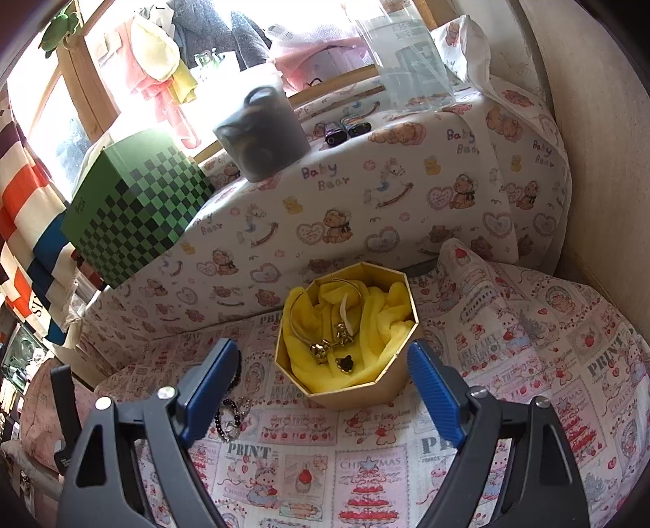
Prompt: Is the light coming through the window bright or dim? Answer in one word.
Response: Bright

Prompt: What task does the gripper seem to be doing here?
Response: It seems to be picking up or placing jewellery in a box lined with yellow cloth.

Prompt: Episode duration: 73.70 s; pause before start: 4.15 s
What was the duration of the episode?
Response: The episode lasted 73.70 s.

Prompt: checking depth order, the octagonal cardboard box at (367, 392) or point (505, 176) nearer the camera?
Response: octagonal cardboard box at (367, 392)

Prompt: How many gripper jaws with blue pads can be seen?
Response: Two gripper jaws with blue pads can be seen.

